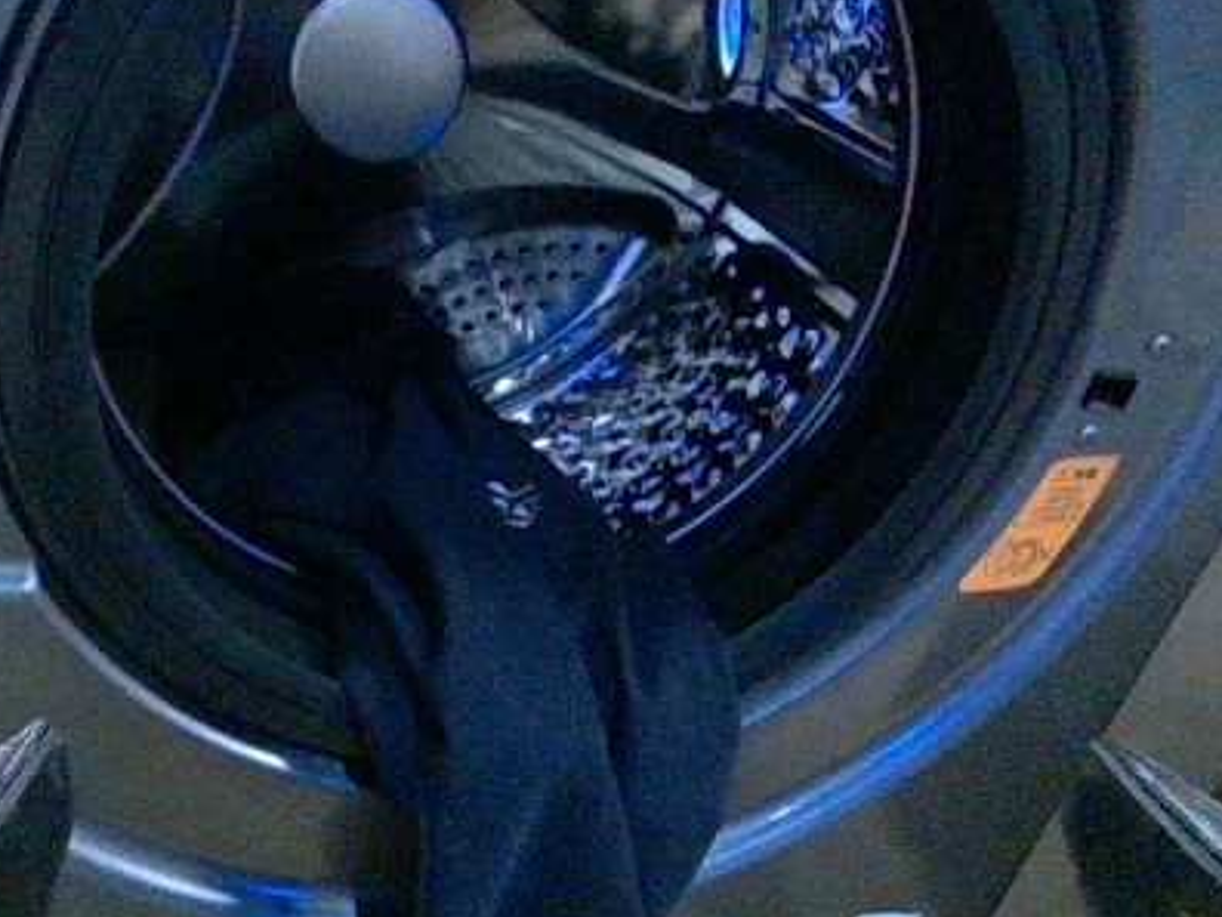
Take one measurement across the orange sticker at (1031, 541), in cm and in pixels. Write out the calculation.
Actual size: about 6.4 cm
Opposite edges: (992, 592), (1097, 458)
Apparent size = sqrt((1097 - 992)^2 + (592 - 458)^2) = 170 px
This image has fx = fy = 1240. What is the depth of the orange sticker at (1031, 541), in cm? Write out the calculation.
Distance from the camera = focal length * actual size / apparent size = 1240 * 6.4 / 170 = 46.7 cm
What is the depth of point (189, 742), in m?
0.432
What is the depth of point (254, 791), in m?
0.452
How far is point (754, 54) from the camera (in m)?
0.760
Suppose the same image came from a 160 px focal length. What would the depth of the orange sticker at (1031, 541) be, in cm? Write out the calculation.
Distance from the camera = focal length * actual size / apparent size = 160 * 6.4 / 170 = 6.0 cm
